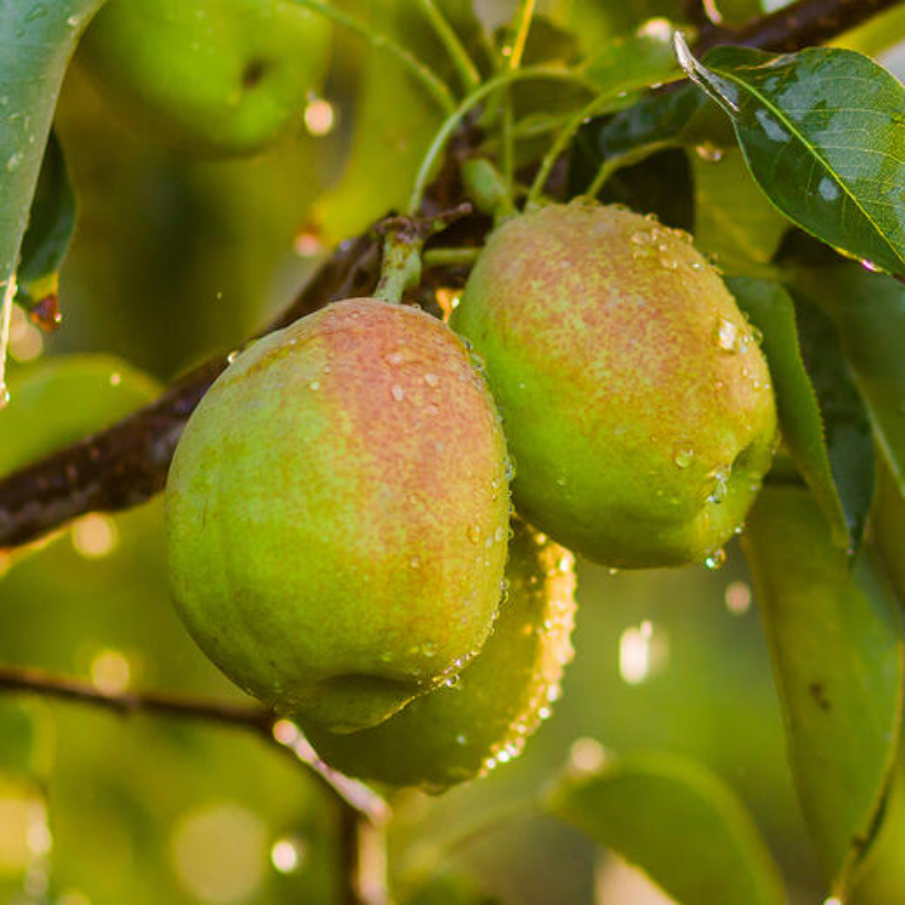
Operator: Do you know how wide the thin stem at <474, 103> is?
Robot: 0.1 inches
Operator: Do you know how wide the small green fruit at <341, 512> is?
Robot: 2.0 inches
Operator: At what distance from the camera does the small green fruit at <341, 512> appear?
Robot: 11.3 inches
